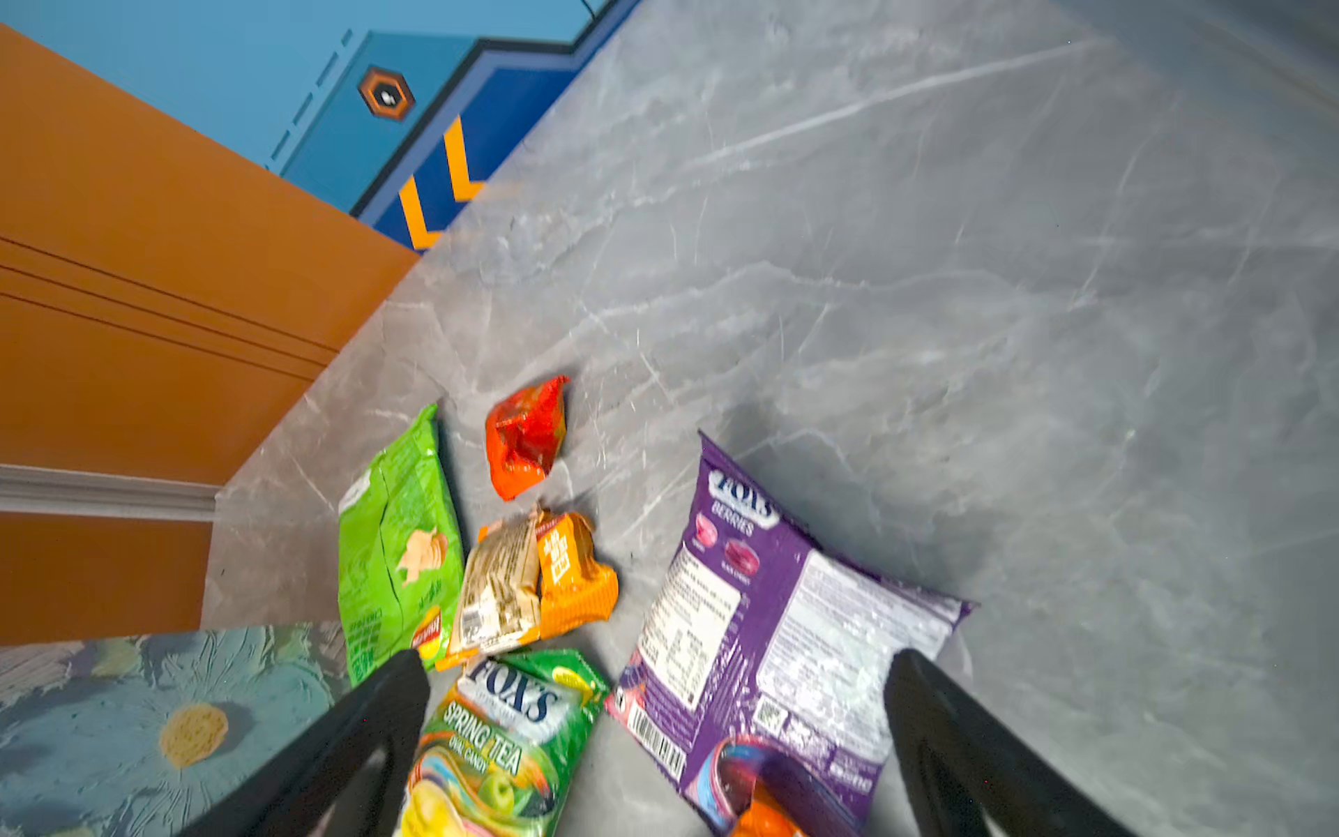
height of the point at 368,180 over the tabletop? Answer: About 3.2 in
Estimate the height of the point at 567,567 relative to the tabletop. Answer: About 0.8 in
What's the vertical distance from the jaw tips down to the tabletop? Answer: About 6.5 in
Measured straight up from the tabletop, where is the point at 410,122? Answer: About 3.2 in
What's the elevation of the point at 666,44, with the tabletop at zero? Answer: About 0.0 in
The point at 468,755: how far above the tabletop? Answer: About 1.8 in
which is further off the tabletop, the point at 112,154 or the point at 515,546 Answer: The point at 112,154
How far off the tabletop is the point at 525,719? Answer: About 1.1 in
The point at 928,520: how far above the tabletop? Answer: About 0.0 in
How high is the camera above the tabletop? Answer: About 9.9 in
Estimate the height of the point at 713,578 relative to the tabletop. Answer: About 1.4 in
